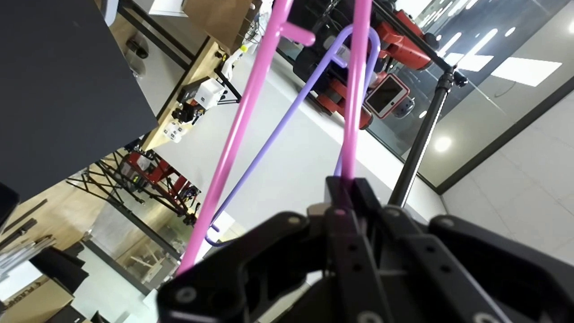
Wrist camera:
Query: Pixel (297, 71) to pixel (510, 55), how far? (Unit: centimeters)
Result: About 272.7 centimeters, straight-line.
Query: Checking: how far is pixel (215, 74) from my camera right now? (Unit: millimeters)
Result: The camera is 1911 millimeters from pixel (215, 74).
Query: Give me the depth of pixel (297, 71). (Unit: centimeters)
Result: Close to 239.8 centimeters.
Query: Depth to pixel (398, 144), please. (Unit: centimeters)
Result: The camera is 384.1 centimeters from pixel (398, 144).
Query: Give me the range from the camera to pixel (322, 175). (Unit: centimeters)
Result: 226.4 centimeters.
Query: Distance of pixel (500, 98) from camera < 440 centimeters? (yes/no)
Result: yes
